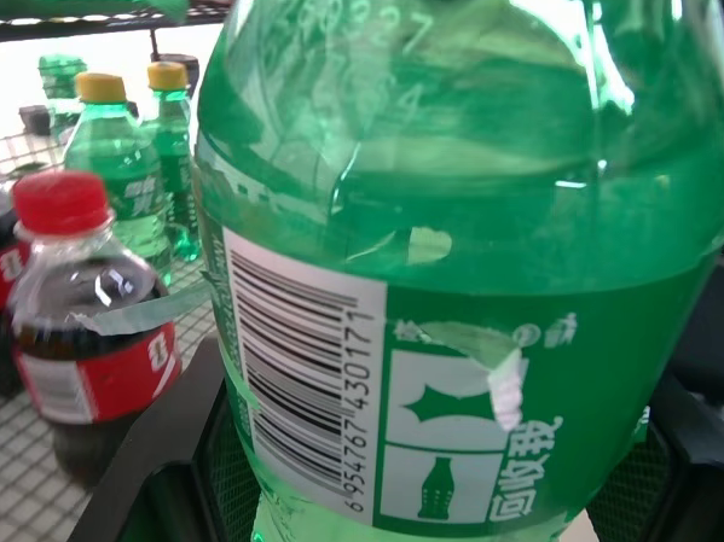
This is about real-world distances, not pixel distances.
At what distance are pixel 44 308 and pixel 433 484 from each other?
182 millimetres

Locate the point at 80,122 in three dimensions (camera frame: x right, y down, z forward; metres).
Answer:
(-0.188, -0.100, 0.318)

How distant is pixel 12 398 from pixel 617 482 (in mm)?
341

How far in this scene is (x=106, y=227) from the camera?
0.190m

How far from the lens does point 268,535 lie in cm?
7.6

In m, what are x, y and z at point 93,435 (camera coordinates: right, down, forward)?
(-0.116, 0.072, 0.205)

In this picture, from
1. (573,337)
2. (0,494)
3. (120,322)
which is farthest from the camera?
(0,494)

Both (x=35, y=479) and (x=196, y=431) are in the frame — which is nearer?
(x=196, y=431)

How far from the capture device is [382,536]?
0.193ft

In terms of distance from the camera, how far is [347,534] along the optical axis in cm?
6.1

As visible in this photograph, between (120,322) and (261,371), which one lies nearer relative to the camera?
(261,371)

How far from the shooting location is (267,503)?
0.230 ft

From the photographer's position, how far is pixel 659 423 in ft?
0.200

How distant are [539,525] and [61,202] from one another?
18.3cm

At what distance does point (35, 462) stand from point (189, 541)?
26.0cm

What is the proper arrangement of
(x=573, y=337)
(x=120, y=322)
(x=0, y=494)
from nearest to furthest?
(x=573, y=337) < (x=120, y=322) < (x=0, y=494)

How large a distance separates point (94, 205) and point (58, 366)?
0.210 ft

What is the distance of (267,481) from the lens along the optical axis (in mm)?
64

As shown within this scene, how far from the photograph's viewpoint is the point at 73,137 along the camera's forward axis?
319 mm

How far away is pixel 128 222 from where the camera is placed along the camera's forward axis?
0.330m

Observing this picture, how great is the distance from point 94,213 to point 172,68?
22.2 centimetres

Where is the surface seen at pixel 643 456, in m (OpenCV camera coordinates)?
(0.037, 0.025, 0.062)
